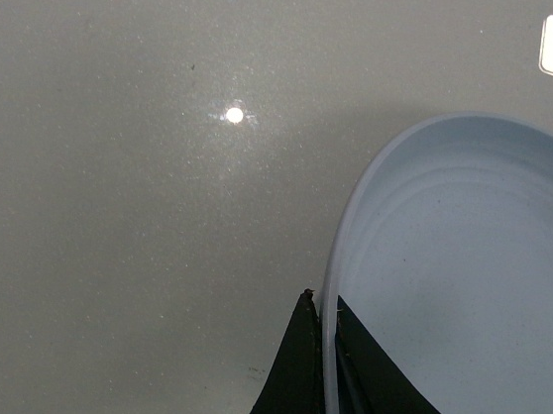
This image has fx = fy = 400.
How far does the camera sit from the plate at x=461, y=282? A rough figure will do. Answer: 14 cm
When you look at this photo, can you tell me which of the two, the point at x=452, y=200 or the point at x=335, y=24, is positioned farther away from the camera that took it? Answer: The point at x=335, y=24
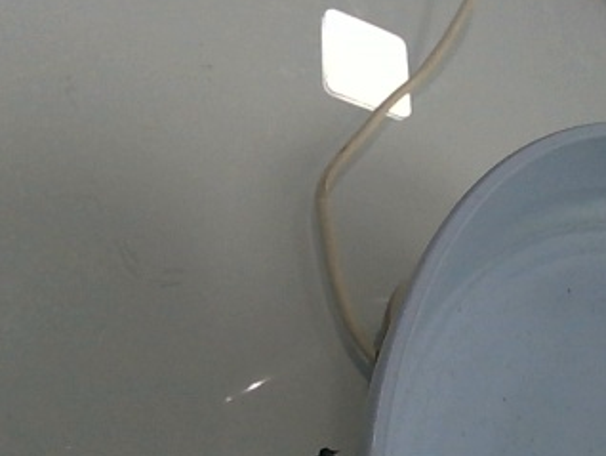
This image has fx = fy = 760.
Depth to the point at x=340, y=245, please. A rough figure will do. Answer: 44 cm
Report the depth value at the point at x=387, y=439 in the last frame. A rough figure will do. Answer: 9 cm
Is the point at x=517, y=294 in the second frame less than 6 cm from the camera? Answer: No
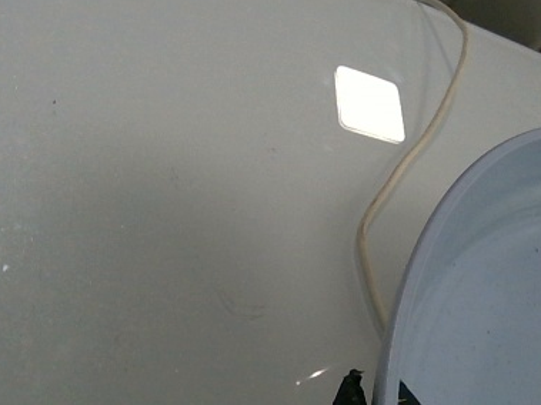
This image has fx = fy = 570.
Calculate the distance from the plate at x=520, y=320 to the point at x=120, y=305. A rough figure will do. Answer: 26 cm
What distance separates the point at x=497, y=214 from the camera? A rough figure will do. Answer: 14 cm
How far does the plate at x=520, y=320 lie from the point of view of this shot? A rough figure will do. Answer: 13 cm
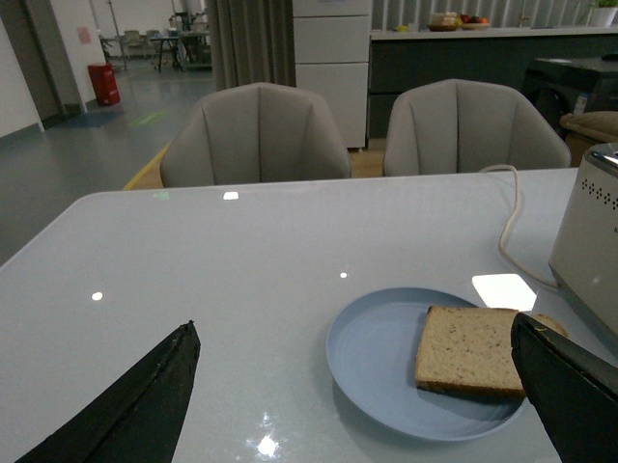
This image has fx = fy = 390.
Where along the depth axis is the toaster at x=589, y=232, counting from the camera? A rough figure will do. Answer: 43 cm
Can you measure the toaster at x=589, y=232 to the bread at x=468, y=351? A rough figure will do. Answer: 21 cm
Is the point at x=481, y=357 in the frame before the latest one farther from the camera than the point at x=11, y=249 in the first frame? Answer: No
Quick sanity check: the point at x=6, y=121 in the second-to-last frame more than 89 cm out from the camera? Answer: No
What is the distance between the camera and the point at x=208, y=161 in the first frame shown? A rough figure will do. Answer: 17 cm
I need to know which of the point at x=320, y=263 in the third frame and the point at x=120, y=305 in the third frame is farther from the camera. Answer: The point at x=320, y=263 in the third frame
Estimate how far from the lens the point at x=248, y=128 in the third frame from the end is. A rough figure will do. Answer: 44 cm
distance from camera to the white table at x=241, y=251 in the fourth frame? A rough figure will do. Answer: 62 cm
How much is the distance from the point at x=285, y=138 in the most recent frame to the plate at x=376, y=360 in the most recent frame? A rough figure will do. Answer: 75 cm
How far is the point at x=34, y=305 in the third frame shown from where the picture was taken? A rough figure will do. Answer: 32 cm
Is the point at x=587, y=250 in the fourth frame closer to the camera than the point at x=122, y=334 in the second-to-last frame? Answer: No
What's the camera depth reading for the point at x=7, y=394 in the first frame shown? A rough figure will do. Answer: 14 cm
